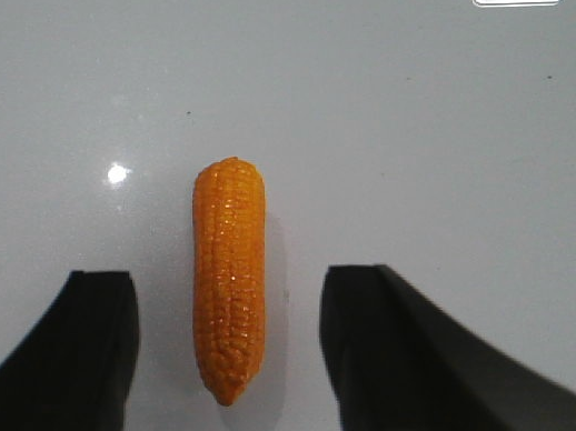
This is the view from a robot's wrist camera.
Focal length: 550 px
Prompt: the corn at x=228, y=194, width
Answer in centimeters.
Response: Approx. 3.8 cm

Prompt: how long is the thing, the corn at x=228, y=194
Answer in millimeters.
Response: Approx. 136 mm

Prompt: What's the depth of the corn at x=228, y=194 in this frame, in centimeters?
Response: Approx. 31.5 cm

